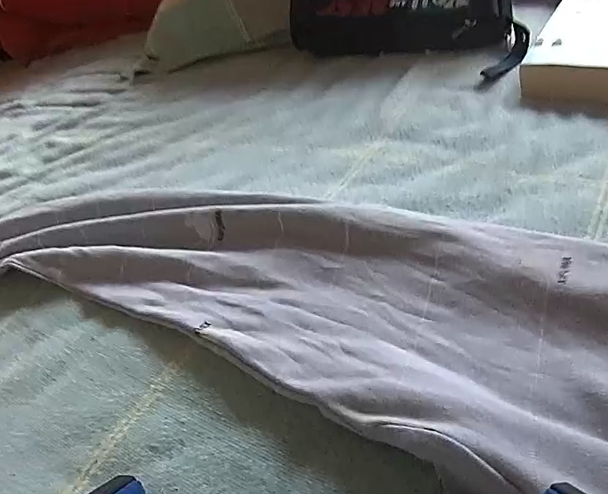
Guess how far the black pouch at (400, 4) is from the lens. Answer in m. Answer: about 0.530m
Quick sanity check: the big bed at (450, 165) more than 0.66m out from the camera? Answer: no
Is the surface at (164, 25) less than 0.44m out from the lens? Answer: no
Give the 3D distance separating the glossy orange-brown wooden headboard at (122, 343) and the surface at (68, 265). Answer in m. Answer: not found
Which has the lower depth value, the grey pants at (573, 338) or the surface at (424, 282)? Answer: the grey pants at (573, 338)
